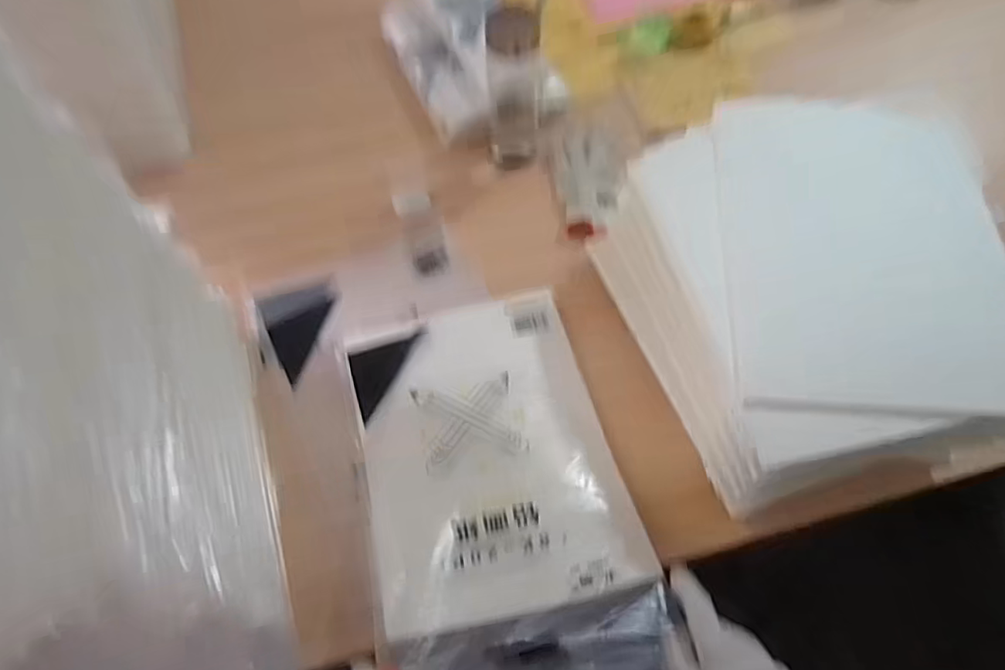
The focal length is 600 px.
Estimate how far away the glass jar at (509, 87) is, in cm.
76.5
